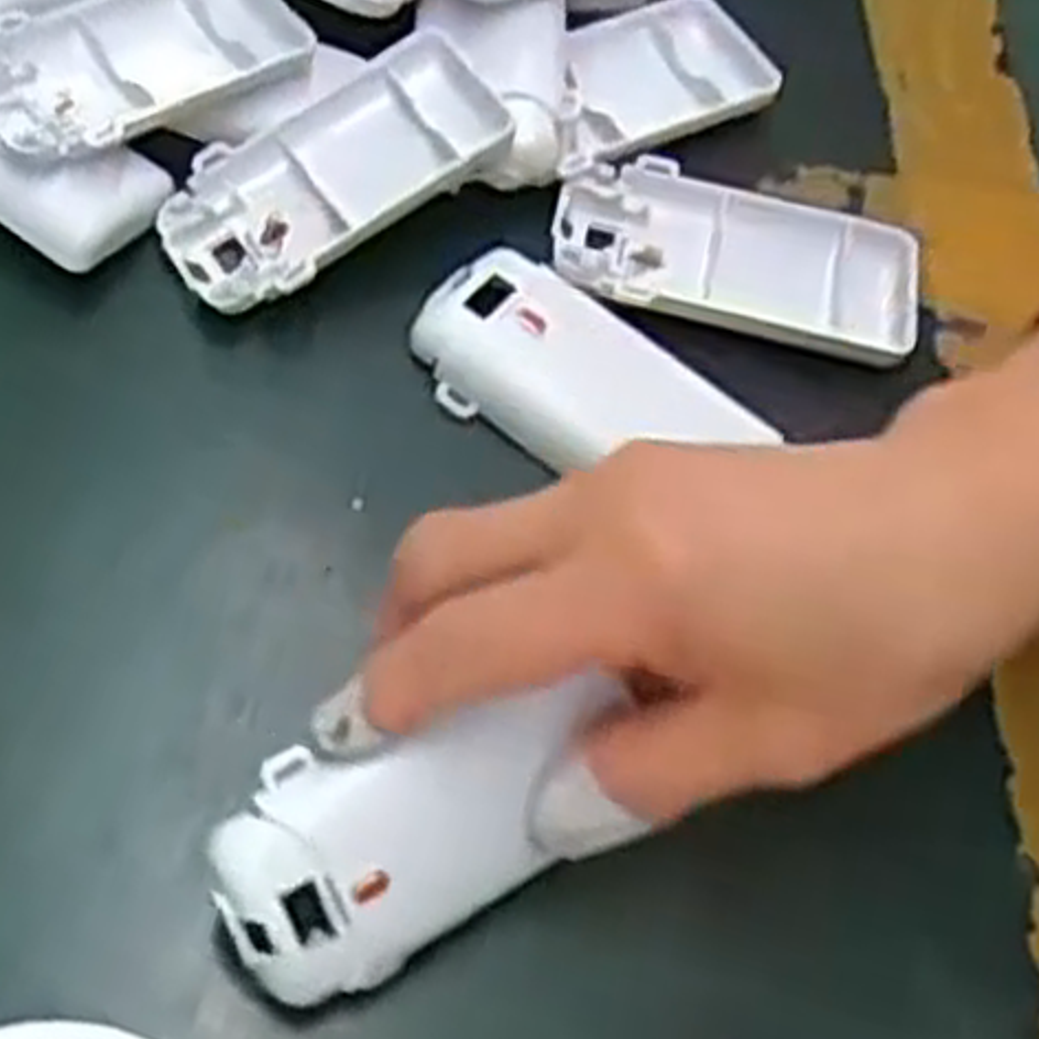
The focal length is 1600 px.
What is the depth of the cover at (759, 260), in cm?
42.6
